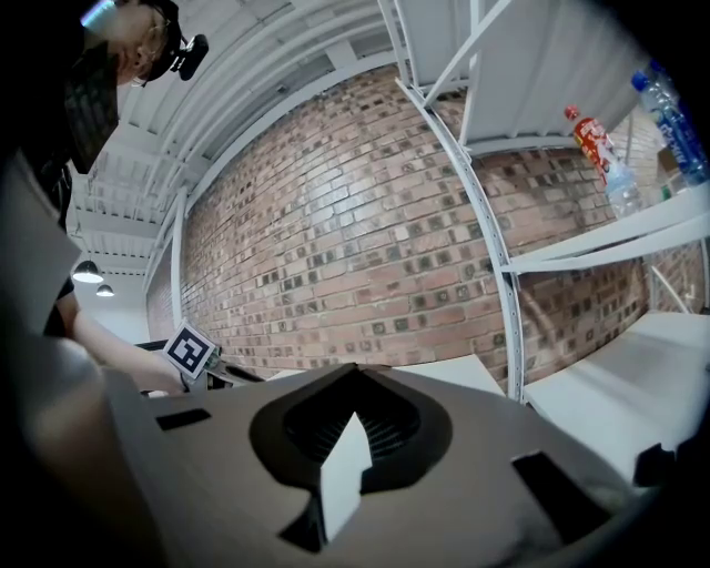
Looking at this photo, what's the depth of point <220, 221>?
About 102.3 centimeters.

Looking at this photo, what's the depth of point <474, 283>?
About 46.8 centimeters.

Looking at this photo, what's the depth of point <494, 381>?
About 29.5 centimeters.

Looking at this photo, what's the depth of point <475, 346>?
About 45.8 centimeters.

Looking at this photo, what's the depth of point <286, 217>?
About 75.0 centimeters.

